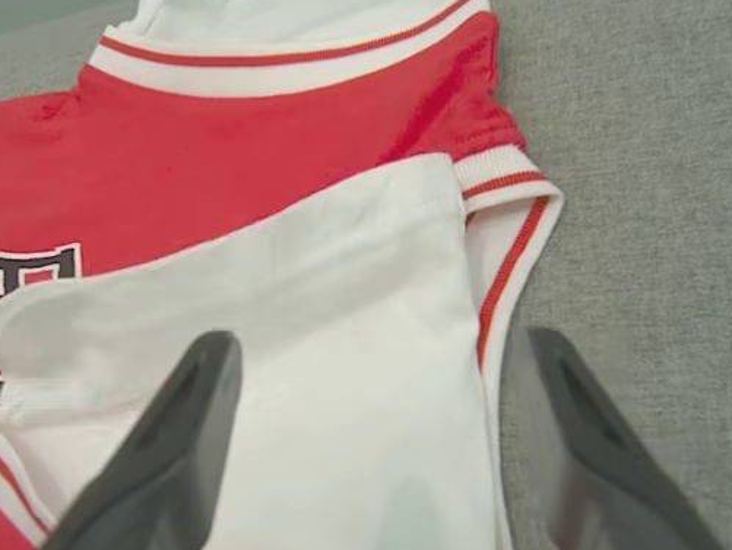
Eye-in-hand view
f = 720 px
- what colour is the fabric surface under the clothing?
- grey
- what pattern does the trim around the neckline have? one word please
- striped
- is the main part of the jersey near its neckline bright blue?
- no, it's red
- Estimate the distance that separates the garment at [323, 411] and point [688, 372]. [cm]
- They're about 8.2 centimetres apart.
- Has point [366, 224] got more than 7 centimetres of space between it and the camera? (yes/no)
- Yes
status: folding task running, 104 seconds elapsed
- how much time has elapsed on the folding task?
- 104 seconds have elapsed.
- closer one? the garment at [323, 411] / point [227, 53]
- Looks like the garment at [323, 411].
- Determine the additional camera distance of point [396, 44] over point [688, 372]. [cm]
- The gap is 6.9 centimetres.
